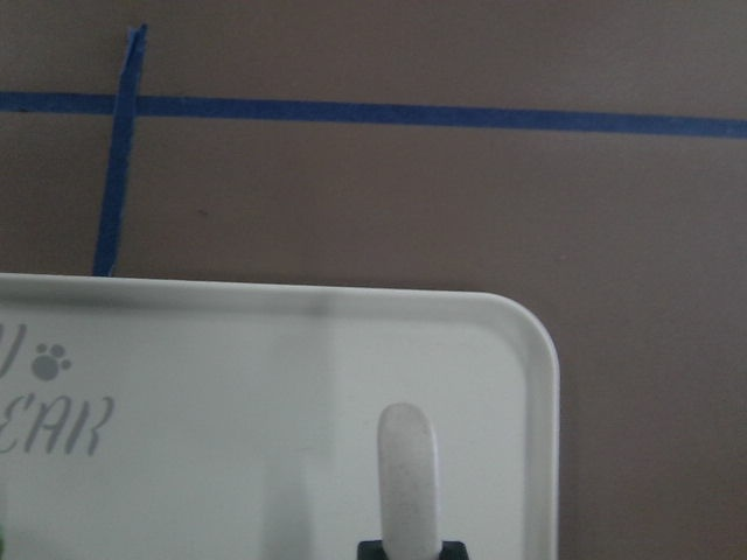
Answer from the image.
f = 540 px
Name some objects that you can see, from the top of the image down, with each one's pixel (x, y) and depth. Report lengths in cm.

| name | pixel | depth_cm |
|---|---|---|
| blue tape strip | [125, 102] | 25.4 |
| blue tape strip | [55, 103] | 25.3 |
| white tray | [140, 419] | 22.6 |

